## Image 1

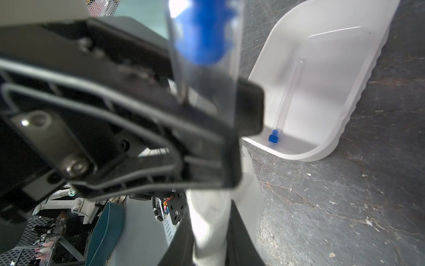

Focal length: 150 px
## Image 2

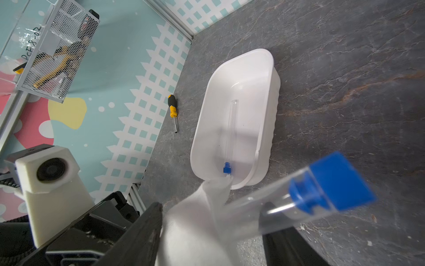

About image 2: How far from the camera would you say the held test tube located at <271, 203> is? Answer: 0.073 meters.
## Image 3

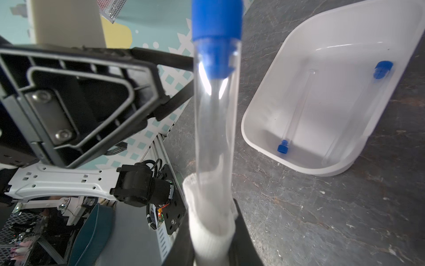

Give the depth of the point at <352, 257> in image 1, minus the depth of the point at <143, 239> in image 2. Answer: 0.097 meters.
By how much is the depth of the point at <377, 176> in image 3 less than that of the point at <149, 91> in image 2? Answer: 0.510 meters.
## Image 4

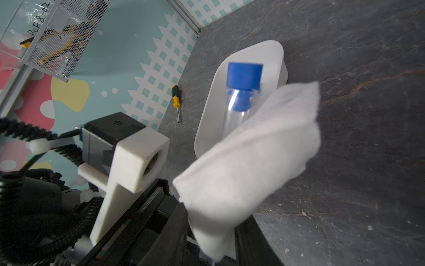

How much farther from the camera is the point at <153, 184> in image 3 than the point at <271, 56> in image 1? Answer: 0.093 meters.
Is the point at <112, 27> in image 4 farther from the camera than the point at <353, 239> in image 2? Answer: Yes.
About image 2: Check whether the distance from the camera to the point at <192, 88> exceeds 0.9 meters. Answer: No.
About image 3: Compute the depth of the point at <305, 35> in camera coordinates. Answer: 0.281 meters.
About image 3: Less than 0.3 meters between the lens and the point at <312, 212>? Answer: Yes.
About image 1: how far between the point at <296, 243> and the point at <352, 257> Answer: 0.057 meters.
